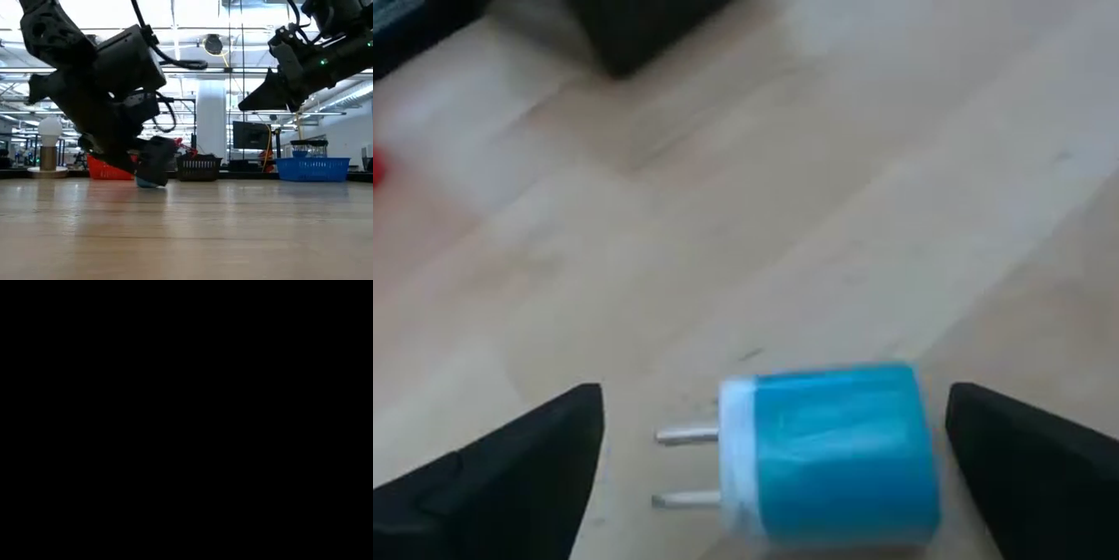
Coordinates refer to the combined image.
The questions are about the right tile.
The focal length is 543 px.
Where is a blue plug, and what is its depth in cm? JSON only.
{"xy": [828, 455], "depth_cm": 8.7}
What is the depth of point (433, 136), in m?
0.238
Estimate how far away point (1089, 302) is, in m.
0.122
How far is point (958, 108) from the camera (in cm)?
16.8
